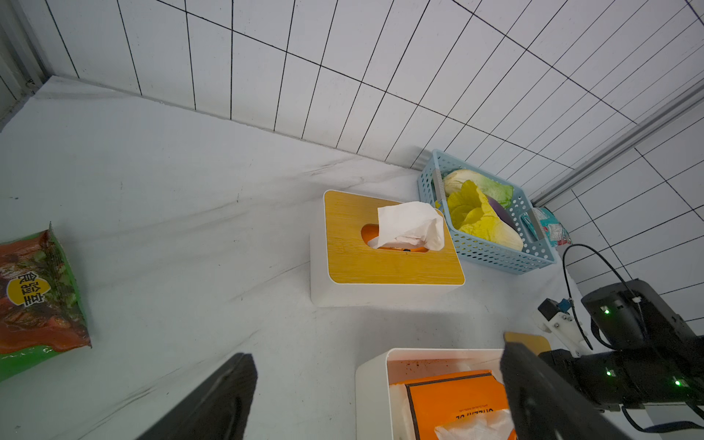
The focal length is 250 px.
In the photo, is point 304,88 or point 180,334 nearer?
point 180,334

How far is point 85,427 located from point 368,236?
309 mm

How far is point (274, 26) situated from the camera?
1.229ft

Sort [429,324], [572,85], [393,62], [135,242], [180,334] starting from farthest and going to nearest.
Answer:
[572,85], [393,62], [429,324], [135,242], [180,334]

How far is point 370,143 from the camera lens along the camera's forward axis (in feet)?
1.89

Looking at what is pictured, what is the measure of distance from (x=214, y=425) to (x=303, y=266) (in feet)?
0.97

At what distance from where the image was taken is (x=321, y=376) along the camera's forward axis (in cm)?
30.7

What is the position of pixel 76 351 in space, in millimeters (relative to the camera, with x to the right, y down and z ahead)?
(-268, 113, 230)

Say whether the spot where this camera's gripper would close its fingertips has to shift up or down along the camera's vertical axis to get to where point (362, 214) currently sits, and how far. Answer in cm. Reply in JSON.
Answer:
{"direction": "up", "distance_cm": 5.9}

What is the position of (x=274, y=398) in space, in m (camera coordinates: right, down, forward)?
(-0.100, 0.185, 0.275)

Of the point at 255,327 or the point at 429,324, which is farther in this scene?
the point at 429,324

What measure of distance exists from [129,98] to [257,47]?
0.708 ft

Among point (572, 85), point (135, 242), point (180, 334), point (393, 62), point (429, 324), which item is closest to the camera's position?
point (180, 334)

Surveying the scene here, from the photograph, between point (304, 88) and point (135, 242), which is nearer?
point (135, 242)

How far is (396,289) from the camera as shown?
328 millimetres

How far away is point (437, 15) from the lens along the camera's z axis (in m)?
0.40

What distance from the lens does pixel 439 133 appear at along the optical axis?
585 millimetres

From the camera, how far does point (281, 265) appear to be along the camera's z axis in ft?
1.17

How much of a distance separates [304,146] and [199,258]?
28.1cm

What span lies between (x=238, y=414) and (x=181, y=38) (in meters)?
0.48

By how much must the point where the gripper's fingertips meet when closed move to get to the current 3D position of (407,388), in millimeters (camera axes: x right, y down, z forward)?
(46, 120, 174)

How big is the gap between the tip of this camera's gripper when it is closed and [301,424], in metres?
0.25

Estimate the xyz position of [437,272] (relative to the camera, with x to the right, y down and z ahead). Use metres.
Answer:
(0.103, 0.067, 0.349)

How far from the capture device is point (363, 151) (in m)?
0.59

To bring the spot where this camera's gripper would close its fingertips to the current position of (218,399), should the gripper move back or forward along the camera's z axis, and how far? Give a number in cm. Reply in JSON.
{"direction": "back", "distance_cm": 2.0}

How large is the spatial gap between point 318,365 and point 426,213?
0.22m

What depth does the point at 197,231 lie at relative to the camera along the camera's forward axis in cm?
32.9
